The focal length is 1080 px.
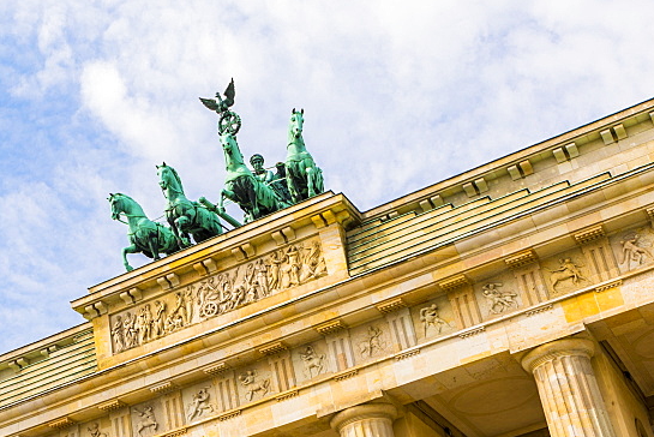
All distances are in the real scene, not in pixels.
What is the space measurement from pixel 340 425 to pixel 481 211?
5232 mm

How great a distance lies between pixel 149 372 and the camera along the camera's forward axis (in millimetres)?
22415

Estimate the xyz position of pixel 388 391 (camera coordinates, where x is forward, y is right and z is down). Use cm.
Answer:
(2056, 116, 330)

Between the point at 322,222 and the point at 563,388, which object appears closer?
the point at 563,388

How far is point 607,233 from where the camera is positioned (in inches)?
785

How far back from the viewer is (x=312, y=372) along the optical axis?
2137cm

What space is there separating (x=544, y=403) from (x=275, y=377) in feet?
17.5

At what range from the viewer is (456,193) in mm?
22882

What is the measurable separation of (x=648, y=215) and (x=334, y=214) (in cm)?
659

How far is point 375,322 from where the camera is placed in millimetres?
21244

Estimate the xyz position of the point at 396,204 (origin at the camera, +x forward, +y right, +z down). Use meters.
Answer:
(23.23, 1.48, -0.29)

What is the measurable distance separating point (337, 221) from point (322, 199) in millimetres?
574

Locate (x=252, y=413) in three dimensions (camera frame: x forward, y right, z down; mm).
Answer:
(21457, -1486, 3903)

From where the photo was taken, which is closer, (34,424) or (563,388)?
(563,388)

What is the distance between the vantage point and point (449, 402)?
22.7m

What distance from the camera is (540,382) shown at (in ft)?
64.4

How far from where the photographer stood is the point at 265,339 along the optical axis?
70.6 feet

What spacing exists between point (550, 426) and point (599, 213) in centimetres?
393

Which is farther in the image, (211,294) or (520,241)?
(211,294)

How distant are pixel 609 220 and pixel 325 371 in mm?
6069

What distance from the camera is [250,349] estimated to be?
70.9 ft
